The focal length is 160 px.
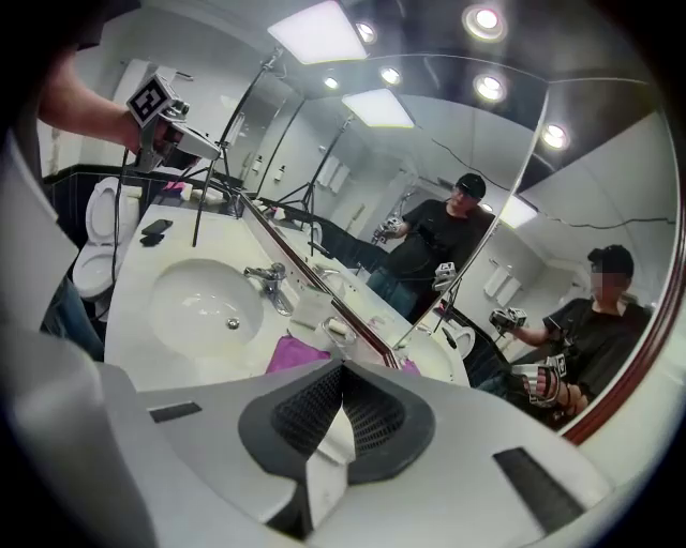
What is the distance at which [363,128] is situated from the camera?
156.1cm

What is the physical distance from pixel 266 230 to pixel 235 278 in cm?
33.4

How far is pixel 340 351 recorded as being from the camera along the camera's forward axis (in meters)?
0.505

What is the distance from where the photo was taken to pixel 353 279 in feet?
3.641

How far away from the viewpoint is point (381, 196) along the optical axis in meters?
1.925

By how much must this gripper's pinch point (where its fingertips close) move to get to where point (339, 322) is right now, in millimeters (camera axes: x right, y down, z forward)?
(-10, 87, 380)

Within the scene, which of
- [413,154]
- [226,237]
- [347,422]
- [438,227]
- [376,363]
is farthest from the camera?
[413,154]

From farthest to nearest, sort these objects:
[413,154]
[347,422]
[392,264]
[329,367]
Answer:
1. [413,154]
2. [392,264]
3. [347,422]
4. [329,367]

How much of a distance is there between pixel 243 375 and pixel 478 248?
0.574 m

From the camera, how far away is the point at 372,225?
86.58 inches

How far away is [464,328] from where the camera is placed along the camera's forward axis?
1645 millimetres

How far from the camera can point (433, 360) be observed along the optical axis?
715 mm

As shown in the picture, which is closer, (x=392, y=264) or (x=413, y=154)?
(x=392, y=264)

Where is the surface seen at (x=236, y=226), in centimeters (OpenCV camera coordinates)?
(-67.3, -31.9, 86.8)

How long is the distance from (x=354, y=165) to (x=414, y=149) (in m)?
0.821

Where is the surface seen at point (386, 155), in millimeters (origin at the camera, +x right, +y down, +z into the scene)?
(553, -1626, 1816)

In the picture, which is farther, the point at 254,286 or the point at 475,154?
the point at 475,154

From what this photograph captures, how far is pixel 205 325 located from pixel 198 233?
0.454 meters

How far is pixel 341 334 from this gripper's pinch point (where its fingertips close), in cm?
37.0

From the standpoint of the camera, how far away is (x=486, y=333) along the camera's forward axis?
161.8 cm

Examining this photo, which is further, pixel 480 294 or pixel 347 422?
pixel 480 294

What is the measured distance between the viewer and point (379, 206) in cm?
200.8

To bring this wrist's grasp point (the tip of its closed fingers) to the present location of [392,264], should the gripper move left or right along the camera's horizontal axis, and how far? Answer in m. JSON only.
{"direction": "right", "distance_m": 0.332}

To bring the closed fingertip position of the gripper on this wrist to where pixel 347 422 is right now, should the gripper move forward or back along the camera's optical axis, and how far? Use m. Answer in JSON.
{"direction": "forward", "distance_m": 0.154}

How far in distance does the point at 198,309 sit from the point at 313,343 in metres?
0.445

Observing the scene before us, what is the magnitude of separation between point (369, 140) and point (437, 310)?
230.7 cm

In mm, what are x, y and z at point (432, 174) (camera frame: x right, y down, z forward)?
(1128, -1324, 1724)
